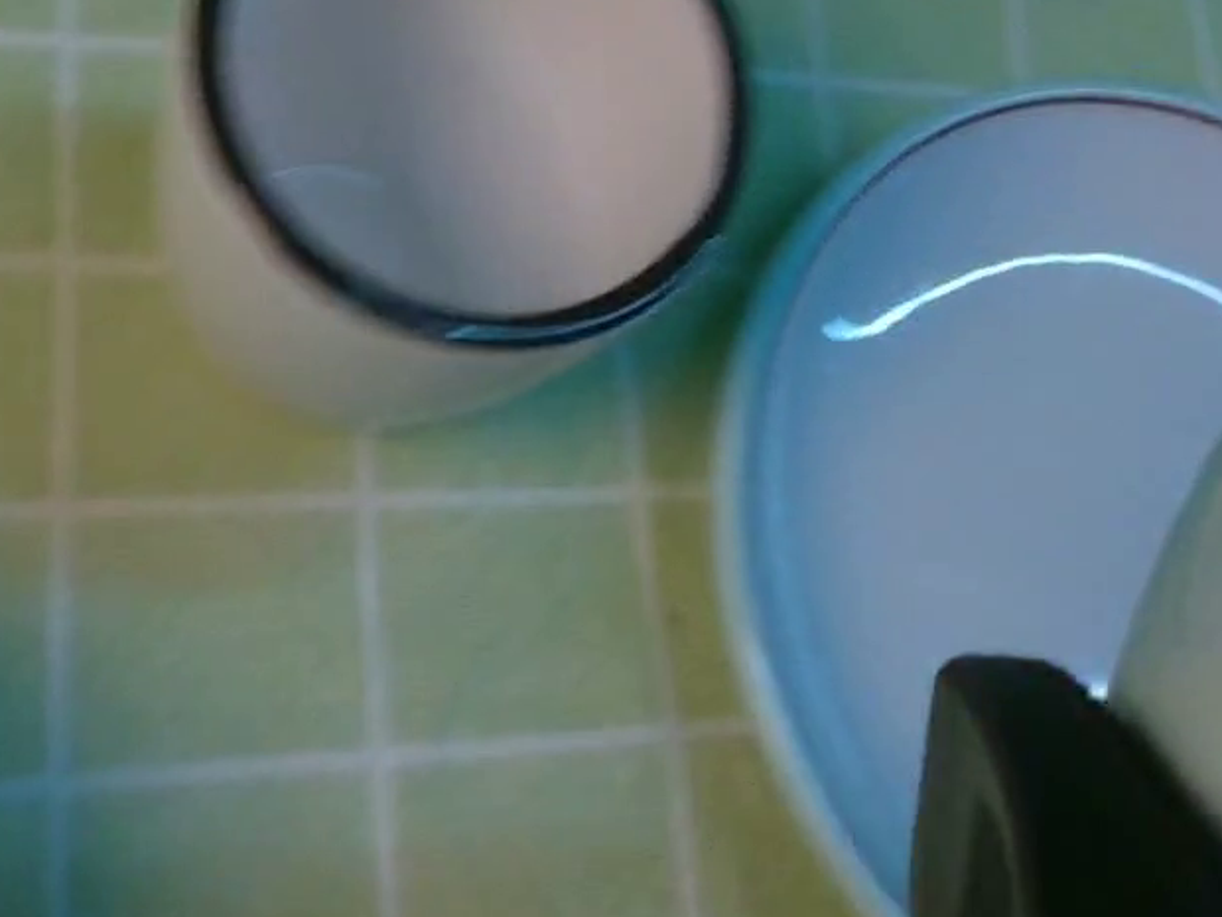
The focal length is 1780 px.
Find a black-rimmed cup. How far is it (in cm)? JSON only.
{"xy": [462, 91], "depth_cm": 25.7}
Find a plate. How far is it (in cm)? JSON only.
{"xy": [988, 405], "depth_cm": 31.5}
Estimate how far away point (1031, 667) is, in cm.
11.5
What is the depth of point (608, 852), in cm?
27.2
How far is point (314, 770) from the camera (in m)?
0.263
